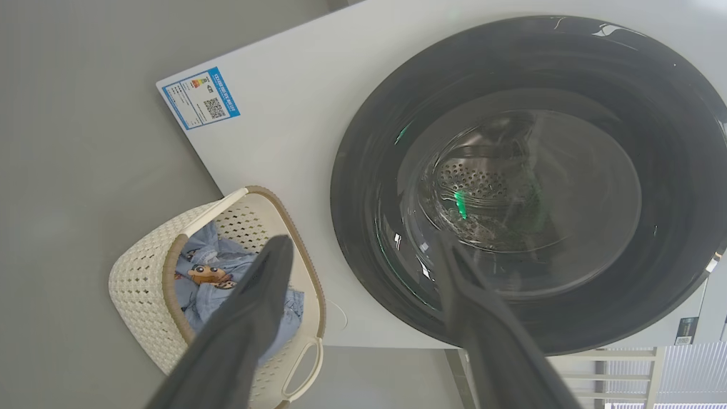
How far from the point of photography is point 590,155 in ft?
1.327

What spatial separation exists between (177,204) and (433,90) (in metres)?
0.392

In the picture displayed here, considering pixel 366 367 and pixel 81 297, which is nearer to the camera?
pixel 81 297

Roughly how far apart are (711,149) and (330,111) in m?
0.396

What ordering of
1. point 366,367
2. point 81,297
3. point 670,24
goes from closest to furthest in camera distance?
point 670,24 → point 81,297 → point 366,367

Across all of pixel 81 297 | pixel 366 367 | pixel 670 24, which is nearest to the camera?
pixel 670 24

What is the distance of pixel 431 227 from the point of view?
1.735 feet

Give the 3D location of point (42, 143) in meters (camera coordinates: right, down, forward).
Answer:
(-0.339, -0.064, 0.364)

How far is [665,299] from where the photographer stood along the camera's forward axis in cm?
42.4

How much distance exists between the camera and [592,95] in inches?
13.48

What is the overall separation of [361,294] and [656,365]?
1.478 meters

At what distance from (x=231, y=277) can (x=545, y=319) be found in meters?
0.435

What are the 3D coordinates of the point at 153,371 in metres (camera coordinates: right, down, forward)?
(-0.261, 0.209, 0.453)

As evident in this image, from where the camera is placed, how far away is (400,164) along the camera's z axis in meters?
0.437

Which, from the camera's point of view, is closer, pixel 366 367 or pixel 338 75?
pixel 338 75

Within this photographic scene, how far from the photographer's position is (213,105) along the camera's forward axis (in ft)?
1.516

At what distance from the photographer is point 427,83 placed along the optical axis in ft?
1.158

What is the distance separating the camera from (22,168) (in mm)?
347

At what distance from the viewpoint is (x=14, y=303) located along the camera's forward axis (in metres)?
0.331

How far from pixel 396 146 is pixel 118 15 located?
41.4cm

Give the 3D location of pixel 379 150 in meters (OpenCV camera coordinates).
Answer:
(0.019, -0.064, 0.414)

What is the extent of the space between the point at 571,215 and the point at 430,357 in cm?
126.0

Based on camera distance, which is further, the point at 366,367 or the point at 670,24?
the point at 366,367
